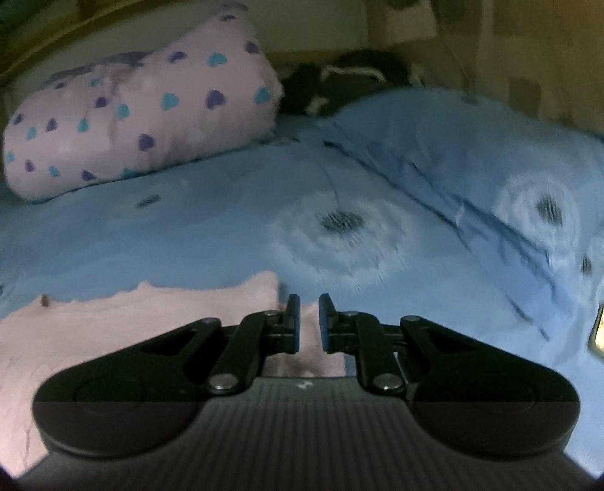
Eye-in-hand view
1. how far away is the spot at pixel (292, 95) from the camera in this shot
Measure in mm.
985
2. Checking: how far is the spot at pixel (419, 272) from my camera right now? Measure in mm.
251
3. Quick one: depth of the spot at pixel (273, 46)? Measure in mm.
1008
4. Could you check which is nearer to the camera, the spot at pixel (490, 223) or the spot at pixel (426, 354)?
spot at pixel (426, 354)
